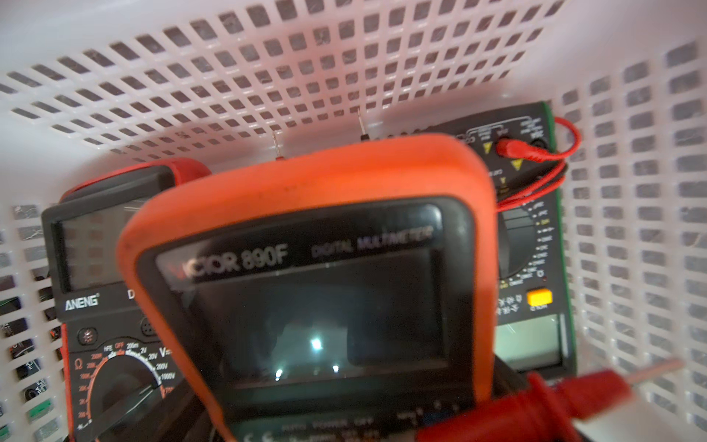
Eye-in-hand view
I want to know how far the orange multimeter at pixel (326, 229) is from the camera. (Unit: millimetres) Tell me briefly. Roughly 49 millimeters from the viewpoint.
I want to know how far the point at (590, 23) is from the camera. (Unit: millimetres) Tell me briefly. Roughly 119 millimeters from the viewpoint.
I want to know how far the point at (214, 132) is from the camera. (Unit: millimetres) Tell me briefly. Roughly 153 millimeters from the viewpoint.
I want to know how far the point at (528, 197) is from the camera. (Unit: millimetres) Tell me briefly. Roughly 131 millimeters from the viewpoint.
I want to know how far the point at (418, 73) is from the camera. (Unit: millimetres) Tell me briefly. Roughly 137 millimeters from the viewpoint.
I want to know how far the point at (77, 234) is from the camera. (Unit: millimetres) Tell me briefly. Roughly 126 millimeters from the viewpoint.
